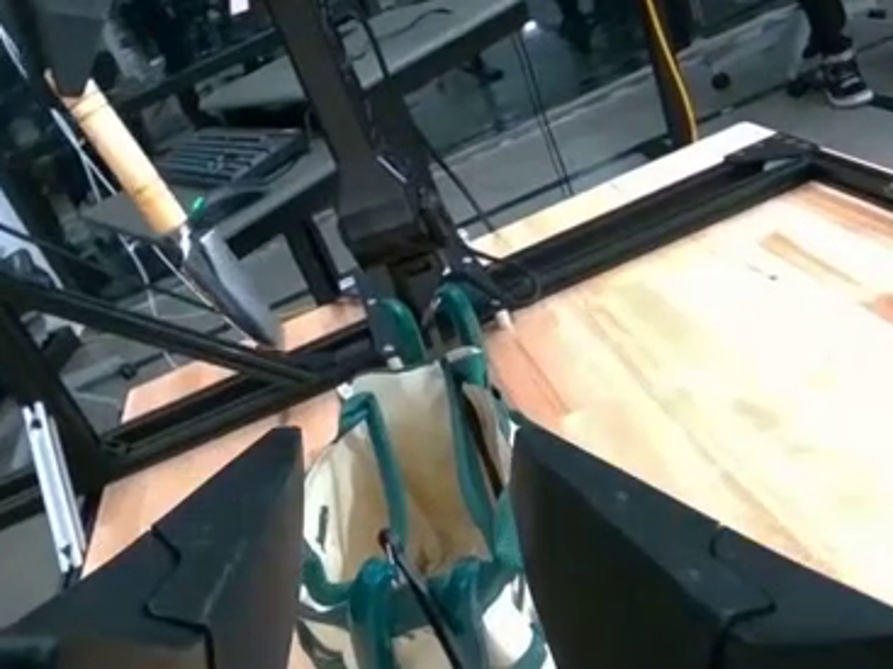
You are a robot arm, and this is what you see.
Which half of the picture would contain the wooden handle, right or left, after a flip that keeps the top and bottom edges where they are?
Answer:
Right
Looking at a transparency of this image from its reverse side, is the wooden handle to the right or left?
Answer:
Right
